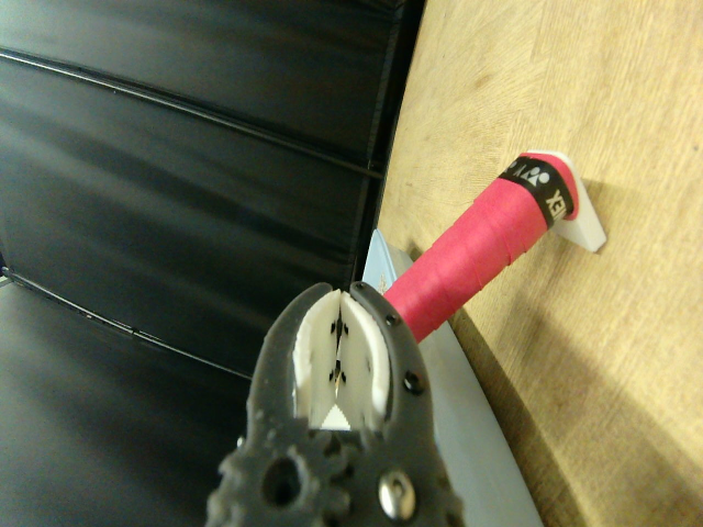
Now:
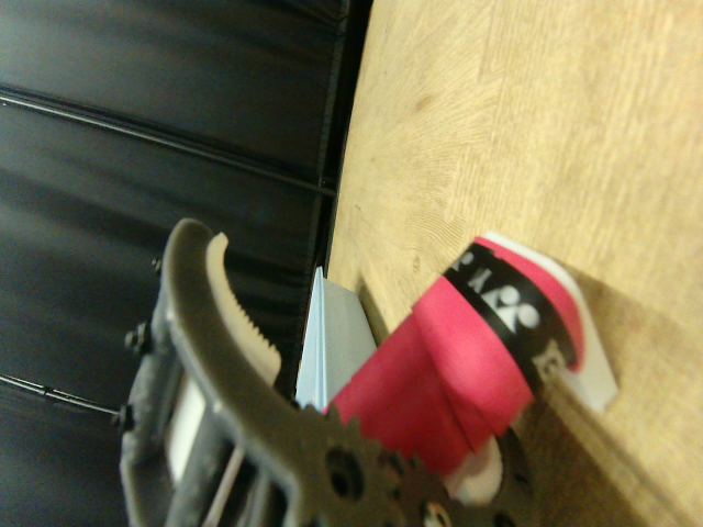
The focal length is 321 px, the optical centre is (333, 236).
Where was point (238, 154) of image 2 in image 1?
[297, 137]
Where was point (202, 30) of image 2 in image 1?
[270, 22]
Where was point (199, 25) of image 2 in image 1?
[267, 18]
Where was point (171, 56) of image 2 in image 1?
[242, 47]
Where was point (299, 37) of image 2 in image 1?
[357, 26]
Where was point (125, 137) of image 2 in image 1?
[200, 121]
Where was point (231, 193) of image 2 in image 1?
[288, 173]
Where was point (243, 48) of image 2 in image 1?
[305, 38]
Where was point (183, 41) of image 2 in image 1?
[253, 32]
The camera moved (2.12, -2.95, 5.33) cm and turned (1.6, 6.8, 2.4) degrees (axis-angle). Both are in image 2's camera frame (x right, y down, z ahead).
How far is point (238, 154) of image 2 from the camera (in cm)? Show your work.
In image 1: (297, 137)
Lens distortion: small
With the camera's turn undone = (297, 137) rotated by (-1.6, -6.8, -2.4) degrees = (254, 147)
Disparity in x = 254 - 238 = 16 px
Pixels from centre = 254 - 333 = -79 px
Depth = (focal length · move right - pixels from centre · move ahead) / disparity = (321 · 2.12 - (-79) · 5.33) / 16 = (680.52 - (-421.07)) / 16 = 1101.59 / 16 = 68.8 cm
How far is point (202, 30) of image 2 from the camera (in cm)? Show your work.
In image 1: (270, 22)
Lens distortion: small
With the camera's turn undone = (270, 22) rotated by (-1.6, -6.8, -2.4) degrees = (222, 32)
Disparity in x = 222 - 202 = 20 px
Pixels from centre = 222 - 333 = -111 px
Depth = (focal length · move right - pixels from centre · move ahead) / disparity = (321 · 2.12 - (-111) · 5.33) / 20 = (680.52 - (-591.63)) / 20 = 1272.15 / 20 = 63.6 cm
